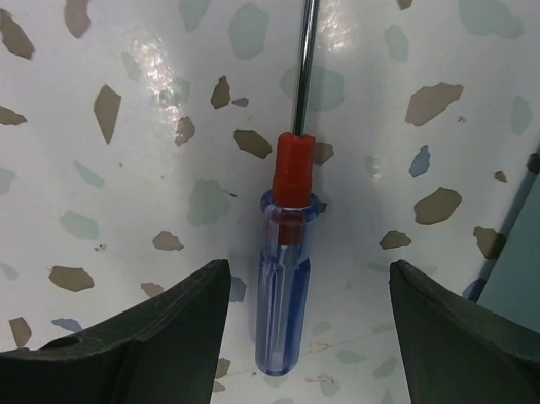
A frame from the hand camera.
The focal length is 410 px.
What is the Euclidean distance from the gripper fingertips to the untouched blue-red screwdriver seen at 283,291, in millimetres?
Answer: 13 millimetres.
